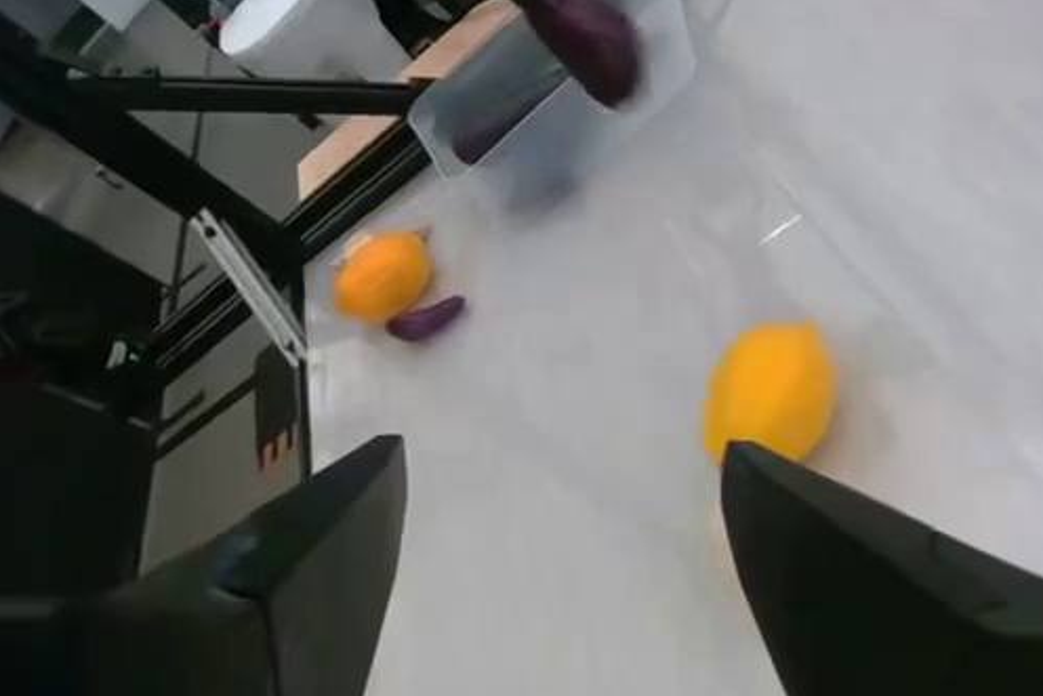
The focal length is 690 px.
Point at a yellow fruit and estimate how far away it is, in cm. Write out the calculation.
Pixel: (768, 392)
Opposite edges: (708, 386), (836, 392)
Apparent span = √((836 - 708)² + (392 - 386)²) = 128 px
Physical span ≈ 5.1 cm
Distance from the camera = focal length × physical span / apparent span = 690 × 5.1 / 128 = 27.5 cm
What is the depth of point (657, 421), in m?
0.347
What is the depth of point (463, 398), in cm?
43.5
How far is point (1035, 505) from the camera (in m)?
0.242
